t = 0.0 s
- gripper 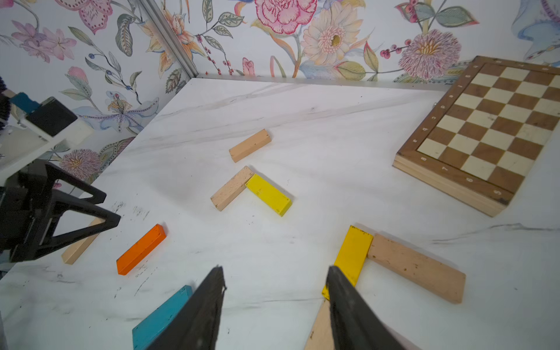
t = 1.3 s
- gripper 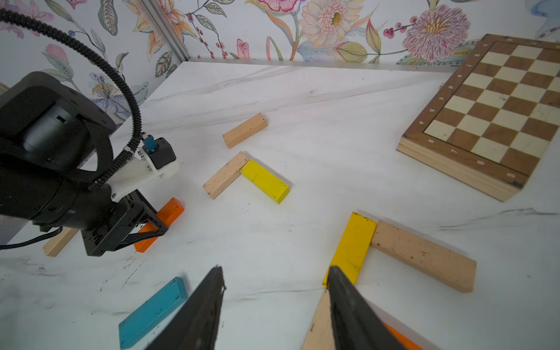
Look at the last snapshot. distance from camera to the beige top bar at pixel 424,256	21 cm.
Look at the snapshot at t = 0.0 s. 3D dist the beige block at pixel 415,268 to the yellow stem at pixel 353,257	6 cm.
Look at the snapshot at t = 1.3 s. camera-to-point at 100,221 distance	23 cm.
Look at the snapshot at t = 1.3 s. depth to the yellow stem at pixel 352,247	23 cm.
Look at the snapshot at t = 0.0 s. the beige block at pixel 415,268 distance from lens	22 cm.
